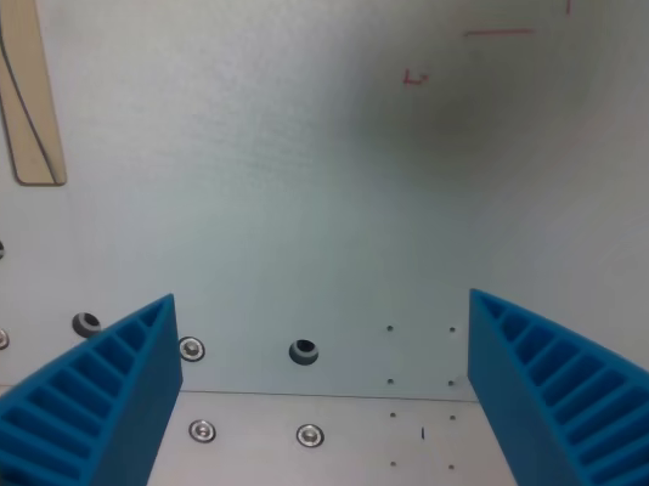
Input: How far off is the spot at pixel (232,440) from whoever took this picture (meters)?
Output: It's about 0.562 m away.
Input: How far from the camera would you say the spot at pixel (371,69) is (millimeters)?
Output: The depth is 427 mm.
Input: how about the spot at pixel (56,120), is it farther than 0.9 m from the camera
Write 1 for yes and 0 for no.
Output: 0
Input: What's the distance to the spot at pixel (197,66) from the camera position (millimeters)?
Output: Estimated at 436 mm.
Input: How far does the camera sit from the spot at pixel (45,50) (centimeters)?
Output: 44.2 cm or so.
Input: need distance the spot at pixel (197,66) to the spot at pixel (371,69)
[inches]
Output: approx 4.0 in
